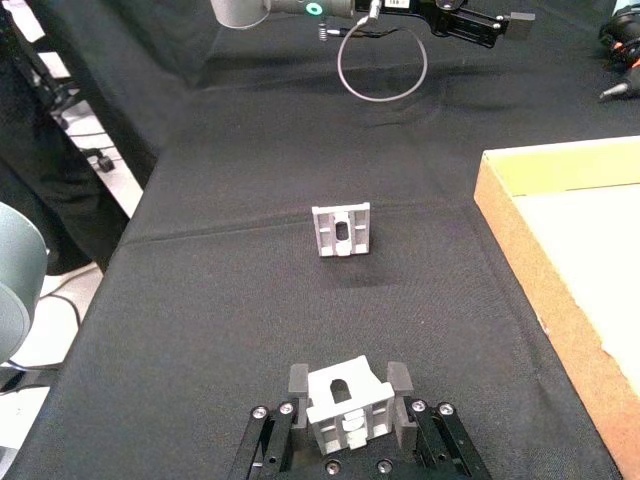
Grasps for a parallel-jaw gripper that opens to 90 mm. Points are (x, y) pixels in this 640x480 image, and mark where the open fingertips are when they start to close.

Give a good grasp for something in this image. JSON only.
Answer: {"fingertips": [[286, 247], [399, 240]]}

